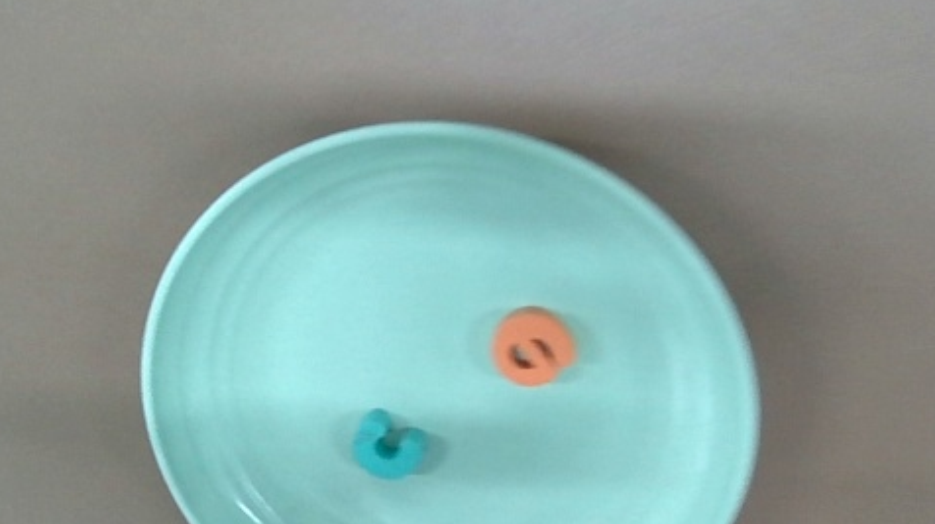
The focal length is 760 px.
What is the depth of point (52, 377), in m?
0.277
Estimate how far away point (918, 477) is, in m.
0.267
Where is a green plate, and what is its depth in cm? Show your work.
Pixel: (342, 287)
Edge pixels: (144, 361), (756, 419)
Apparent span = sqrt((756 - 144)^2 + (419 - 361)^2) = 615 px
Actual span: about 19.3 cm
Depth = focal length * actual span / apparent span = 760 * 19.3 / 615 = 23.9 cm
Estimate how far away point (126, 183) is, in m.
0.244
